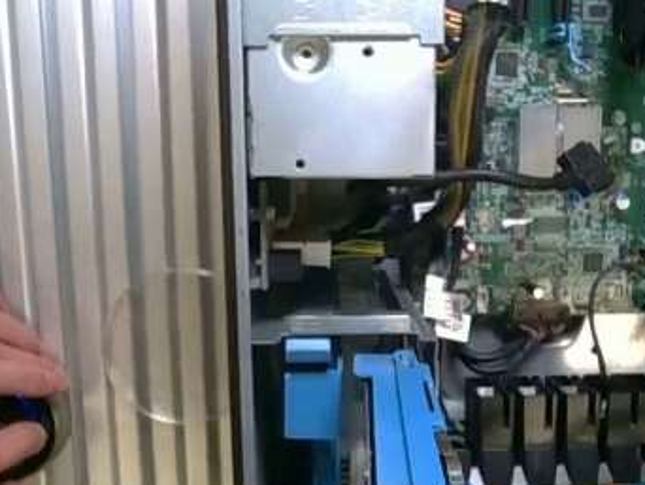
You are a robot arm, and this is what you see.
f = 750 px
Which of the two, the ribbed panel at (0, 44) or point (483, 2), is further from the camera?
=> ribbed panel at (0, 44)
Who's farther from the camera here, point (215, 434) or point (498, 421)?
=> point (215, 434)
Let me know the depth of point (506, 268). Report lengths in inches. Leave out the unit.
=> 16
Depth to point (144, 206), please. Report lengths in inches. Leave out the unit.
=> 17
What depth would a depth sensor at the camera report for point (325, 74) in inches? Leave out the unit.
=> 10
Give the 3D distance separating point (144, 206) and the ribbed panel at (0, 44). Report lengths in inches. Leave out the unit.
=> 5
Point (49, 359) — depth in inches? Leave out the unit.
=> 17
